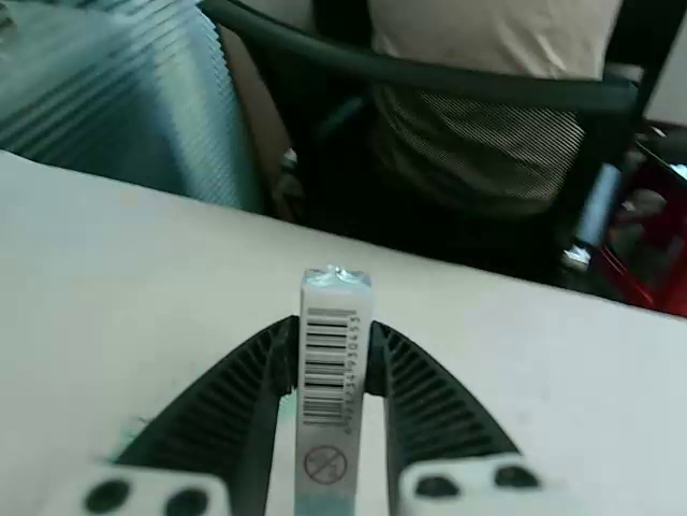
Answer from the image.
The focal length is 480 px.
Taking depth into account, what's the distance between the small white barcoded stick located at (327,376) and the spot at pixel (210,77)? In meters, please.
1.068 m.

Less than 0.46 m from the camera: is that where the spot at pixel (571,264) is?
Nope.

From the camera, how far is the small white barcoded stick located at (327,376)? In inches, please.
5.0 in.

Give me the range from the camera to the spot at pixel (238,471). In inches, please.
3.1 in.

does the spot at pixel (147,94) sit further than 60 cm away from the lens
Yep.

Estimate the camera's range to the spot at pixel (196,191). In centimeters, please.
111.5 cm.

